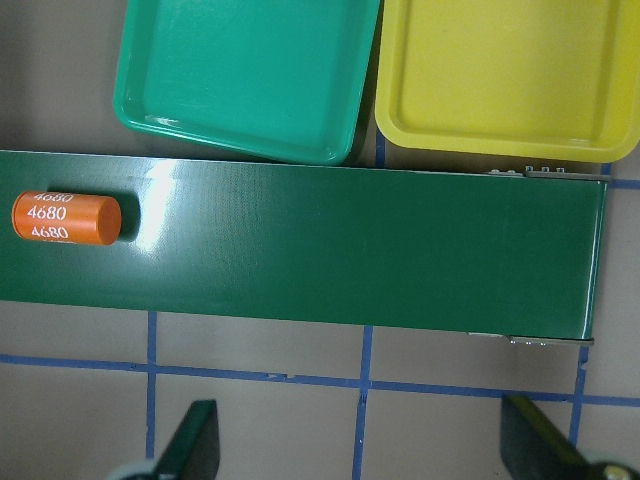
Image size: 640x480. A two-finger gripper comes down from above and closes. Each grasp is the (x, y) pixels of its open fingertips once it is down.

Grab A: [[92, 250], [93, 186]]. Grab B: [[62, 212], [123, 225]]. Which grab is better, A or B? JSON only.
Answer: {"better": "A", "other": "finger_hits_object"}

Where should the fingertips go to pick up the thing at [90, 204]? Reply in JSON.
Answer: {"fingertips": [[71, 252], [72, 182]]}

